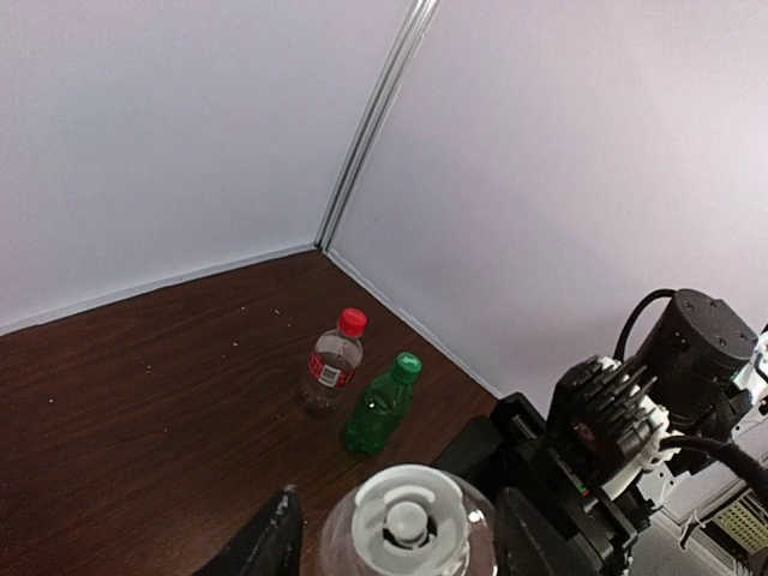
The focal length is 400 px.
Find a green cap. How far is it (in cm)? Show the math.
Position in the image: (406, 369)
Edges: (399, 382), (413, 354)
Size in the image = √((413 − 399)² + (382 − 354)²) = 31 px
Actual size ≈ 3.4 cm
Depth = focal length × actual size / size in the image = 400 × 3.4 / 31 = 43.9 cm
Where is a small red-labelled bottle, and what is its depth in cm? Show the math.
Position in the image: (337, 354)
Edges: (314, 350), (354, 370)
Size in the image = √((354 − 314)² + (370 − 350)²) = 45 px
Actual size ≈ 5.6 cm
Depth = focal length × actual size / size in the image = 400 × 5.6 / 45 = 49.8 cm
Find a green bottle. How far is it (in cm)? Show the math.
Position in the image: (382, 407)
Edges: (362, 392), (404, 415)
Size in the image = √((404 − 362)² + (415 − 392)²) = 48 px
Actual size ≈ 5.6 cm
Depth = focal length × actual size / size in the image = 400 × 5.6 / 48 = 46.7 cm
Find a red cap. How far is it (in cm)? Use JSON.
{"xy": [353, 321], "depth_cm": 45.9}
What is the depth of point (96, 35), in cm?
29.8
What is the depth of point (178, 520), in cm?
33.4
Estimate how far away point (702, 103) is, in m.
0.443
